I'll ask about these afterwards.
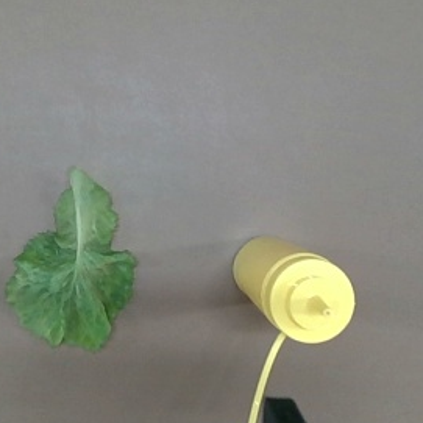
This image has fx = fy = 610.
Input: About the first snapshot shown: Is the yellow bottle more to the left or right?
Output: right
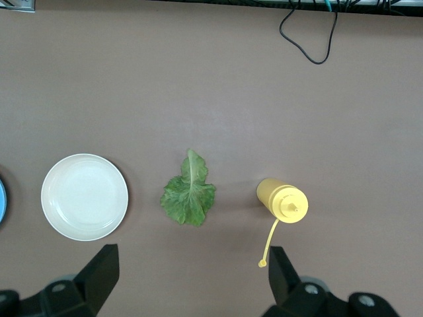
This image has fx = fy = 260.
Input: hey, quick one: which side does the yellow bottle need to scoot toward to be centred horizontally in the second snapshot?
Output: left
